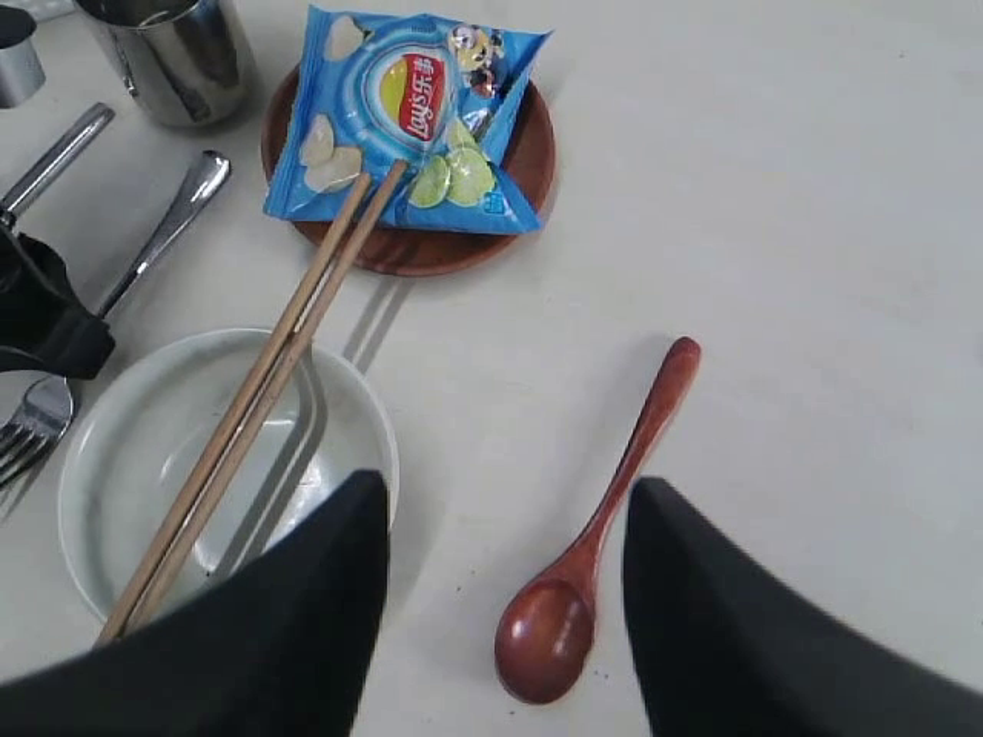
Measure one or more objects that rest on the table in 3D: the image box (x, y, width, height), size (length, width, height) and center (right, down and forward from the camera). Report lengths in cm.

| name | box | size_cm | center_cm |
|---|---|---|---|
| red wooden spoon | [495, 338, 205, 365] | [17.8, 3.7, 1.9] | [5.6, 6.2, 34.5] |

